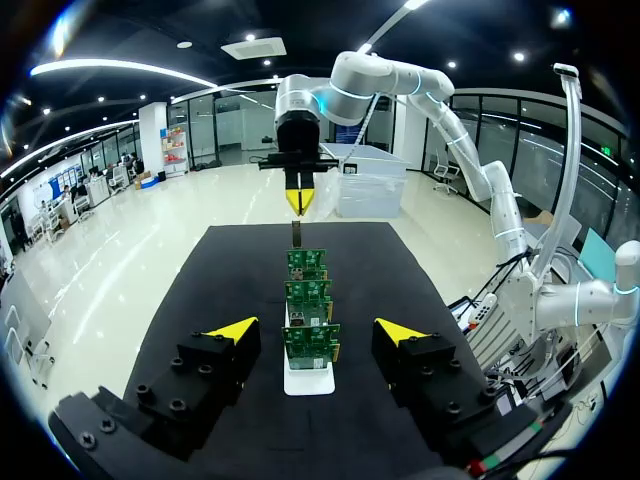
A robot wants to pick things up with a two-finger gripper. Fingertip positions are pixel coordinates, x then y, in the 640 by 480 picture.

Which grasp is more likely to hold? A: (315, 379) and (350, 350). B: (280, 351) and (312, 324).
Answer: B

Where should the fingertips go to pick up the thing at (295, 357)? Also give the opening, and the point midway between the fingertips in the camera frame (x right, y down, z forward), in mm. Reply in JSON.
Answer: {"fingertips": [[278, 340], [343, 336]], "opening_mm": 79, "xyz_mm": [-14, 115, 234]}

